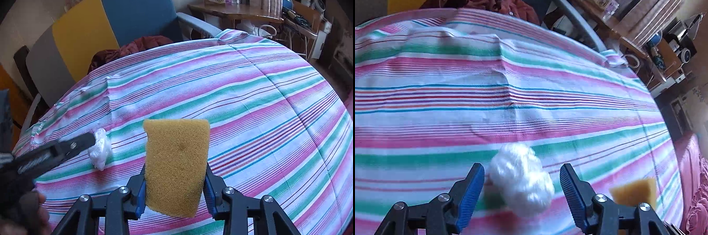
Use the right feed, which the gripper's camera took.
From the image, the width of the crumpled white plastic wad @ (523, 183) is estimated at 0.04 metres.
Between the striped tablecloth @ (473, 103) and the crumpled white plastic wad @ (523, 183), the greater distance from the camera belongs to the striped tablecloth.
